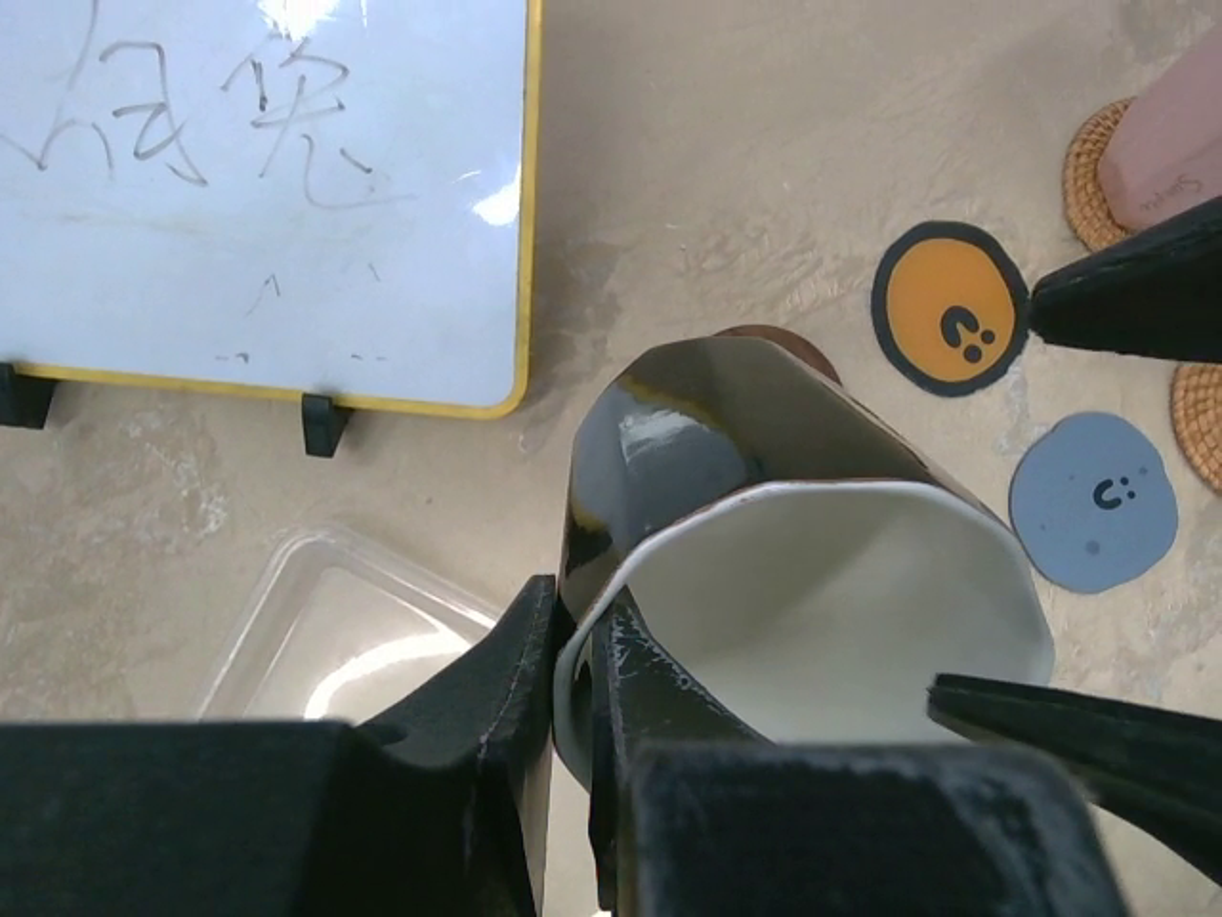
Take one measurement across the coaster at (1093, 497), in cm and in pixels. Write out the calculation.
Actual size ≈ 8.3 cm
Edges: (1054, 427), (1130, 579)
Size in the image = √((1130 − 1054)² + (579 − 427)²) = 170 px
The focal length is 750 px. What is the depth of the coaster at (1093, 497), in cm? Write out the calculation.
Distance = focal length × actual size ÷ size in the image = 750 × 8.3 ÷ 170 = 36.6 cm
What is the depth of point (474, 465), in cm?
36.9
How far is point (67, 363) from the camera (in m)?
0.342
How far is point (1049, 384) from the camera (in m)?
0.377
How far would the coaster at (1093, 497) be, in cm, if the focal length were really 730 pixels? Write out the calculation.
Distance = focal length × actual size ÷ size in the image = 730 × 8.3 ÷ 170 = 35.6 cm
